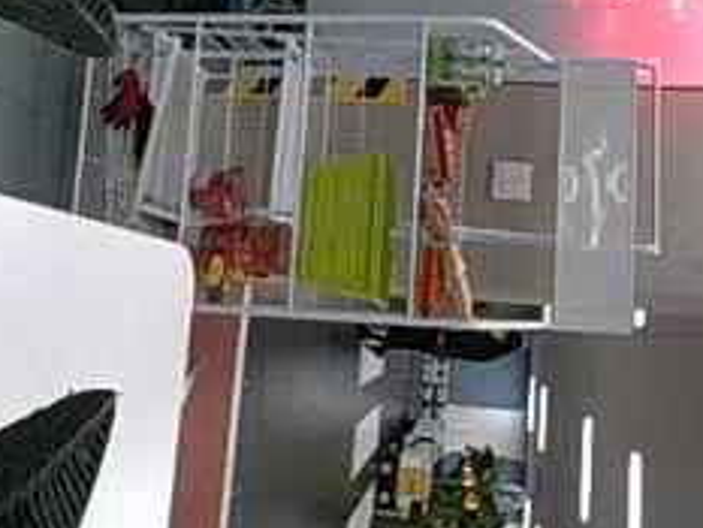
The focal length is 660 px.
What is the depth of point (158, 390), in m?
0.517
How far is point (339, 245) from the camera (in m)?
1.532
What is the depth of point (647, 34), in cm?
222.8
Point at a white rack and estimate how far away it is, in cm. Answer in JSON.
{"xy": [595, 273], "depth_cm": 164.4}
